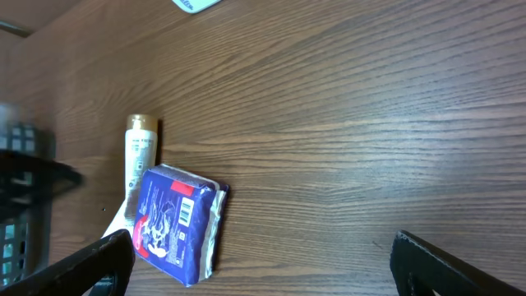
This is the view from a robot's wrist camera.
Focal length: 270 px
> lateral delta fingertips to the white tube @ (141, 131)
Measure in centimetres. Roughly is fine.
Around 18 centimetres left.
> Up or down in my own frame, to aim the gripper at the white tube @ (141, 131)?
It's down in the gripper's frame.
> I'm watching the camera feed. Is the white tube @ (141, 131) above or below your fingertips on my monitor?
The white tube @ (141, 131) appears above the fingertips in the image.
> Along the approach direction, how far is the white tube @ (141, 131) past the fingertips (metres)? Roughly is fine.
The white tube @ (141, 131) is 0.31 metres ahead.
